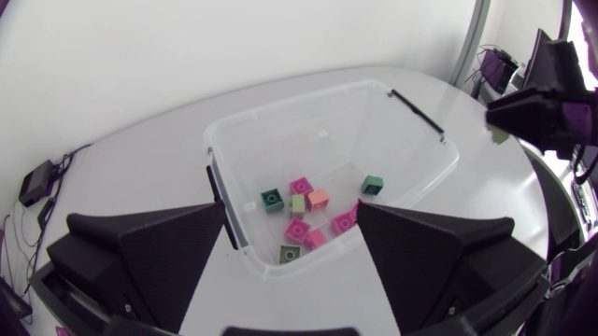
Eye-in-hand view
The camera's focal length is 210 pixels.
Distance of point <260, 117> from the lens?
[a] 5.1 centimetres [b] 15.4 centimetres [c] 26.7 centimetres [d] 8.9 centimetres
[c]

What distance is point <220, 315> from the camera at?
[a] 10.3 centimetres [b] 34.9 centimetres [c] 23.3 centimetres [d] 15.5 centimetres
[c]

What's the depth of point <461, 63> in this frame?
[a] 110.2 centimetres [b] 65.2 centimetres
[b]

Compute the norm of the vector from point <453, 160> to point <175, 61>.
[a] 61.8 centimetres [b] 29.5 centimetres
[a]

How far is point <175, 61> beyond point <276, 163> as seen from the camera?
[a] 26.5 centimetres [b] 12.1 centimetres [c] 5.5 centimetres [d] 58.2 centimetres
[b]

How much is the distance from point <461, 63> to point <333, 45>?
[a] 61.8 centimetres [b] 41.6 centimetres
[a]

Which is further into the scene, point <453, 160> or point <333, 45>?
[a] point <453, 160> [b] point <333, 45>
[b]

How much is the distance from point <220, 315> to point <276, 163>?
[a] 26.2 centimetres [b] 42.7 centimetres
[a]

